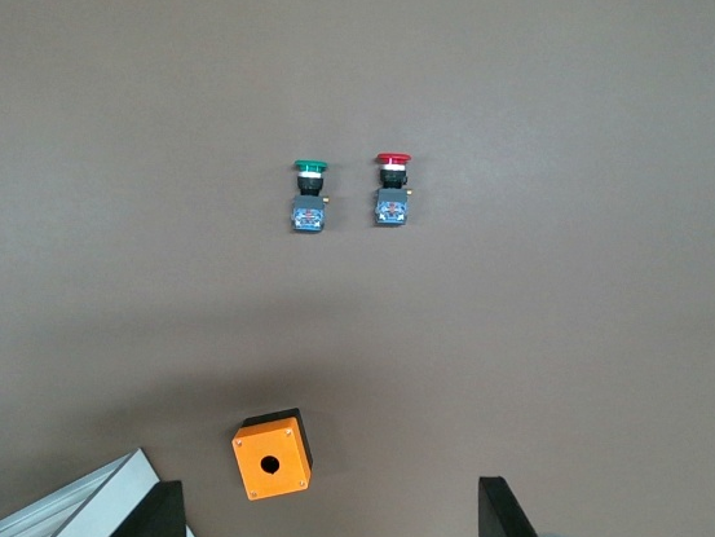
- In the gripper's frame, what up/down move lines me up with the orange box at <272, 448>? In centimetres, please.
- 15 cm down
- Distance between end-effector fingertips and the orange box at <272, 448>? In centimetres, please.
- 43 cm
